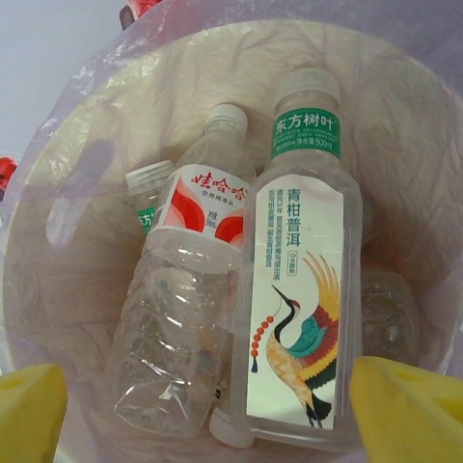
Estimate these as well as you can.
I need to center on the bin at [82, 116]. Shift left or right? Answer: I'm going with left.
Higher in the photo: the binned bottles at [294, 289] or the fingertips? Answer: The binned bottles at [294, 289] is higher in the photo.
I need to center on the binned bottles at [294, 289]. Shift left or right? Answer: I'm going with right.
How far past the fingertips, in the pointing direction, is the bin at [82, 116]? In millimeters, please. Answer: Roughly 183 mm ahead of the tips.
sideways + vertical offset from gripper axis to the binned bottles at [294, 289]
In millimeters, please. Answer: The gripper should go 43 mm right and 27 mm down.
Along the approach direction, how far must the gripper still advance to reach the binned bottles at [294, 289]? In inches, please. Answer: Something like 3.2 in.
